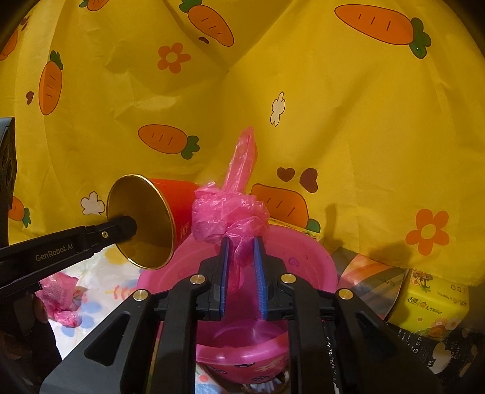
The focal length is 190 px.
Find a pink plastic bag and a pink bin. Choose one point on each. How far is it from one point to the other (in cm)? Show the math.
Pink plastic bag: pixel (221, 212), depth ≈ 12.0 cm
Pink bin: pixel (243, 348), depth ≈ 11.0 cm
Offset across the image ≈ 10.7 cm
Depth offset = 12.0 - 11.0 = 1.0 cm
Straight-line distance = √(offset across the image² + depth offset²) = √(10.7² + 1.0²) = 10.7 cm
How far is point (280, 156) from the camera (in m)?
0.354
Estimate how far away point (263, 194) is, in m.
0.420
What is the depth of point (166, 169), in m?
0.488
